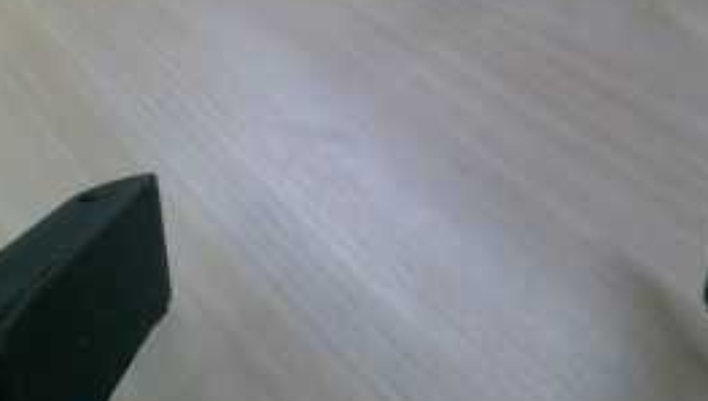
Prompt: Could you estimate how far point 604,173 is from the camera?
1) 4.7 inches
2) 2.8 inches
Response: 1) 4.7 inches

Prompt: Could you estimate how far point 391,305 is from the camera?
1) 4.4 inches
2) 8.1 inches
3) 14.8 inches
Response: 1) 4.4 inches

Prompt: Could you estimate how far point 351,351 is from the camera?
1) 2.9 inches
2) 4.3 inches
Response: 2) 4.3 inches

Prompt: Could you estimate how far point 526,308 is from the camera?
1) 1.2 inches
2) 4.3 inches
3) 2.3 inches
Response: 2) 4.3 inches

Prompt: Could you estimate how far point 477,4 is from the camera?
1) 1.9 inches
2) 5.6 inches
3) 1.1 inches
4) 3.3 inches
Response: 2) 5.6 inches

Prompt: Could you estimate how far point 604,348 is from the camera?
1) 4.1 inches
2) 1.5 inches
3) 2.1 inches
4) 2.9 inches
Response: 1) 4.1 inches

